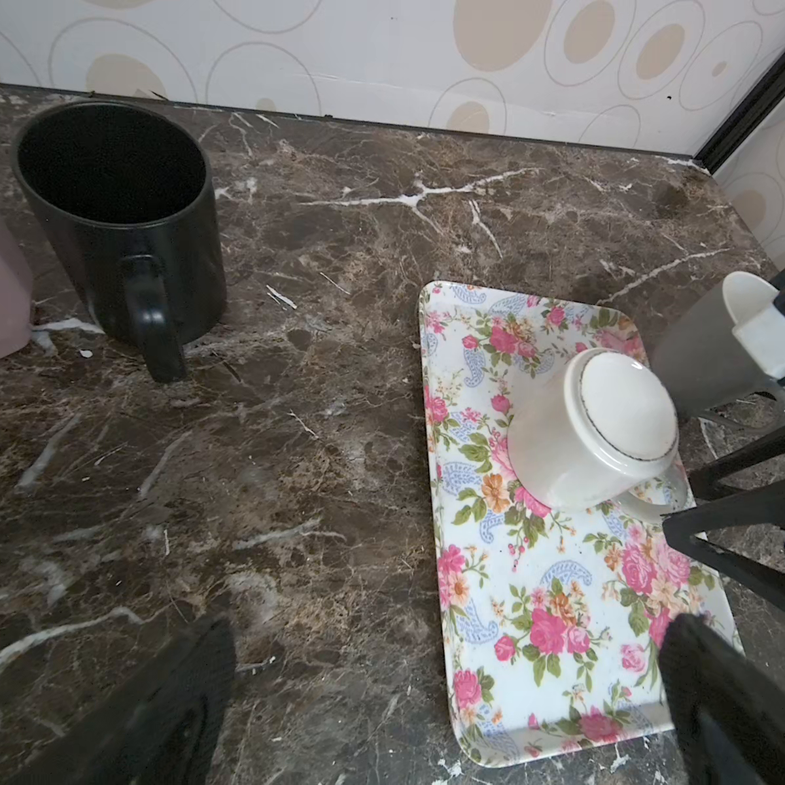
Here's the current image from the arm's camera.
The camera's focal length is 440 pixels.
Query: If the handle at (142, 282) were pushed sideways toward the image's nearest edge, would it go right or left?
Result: Left
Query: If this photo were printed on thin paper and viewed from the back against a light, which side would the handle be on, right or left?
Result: Right
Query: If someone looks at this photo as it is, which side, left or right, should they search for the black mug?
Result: Left
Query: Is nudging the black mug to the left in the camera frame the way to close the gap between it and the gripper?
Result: No
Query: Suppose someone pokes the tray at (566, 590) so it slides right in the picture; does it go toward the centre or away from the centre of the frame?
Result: Away from the centre
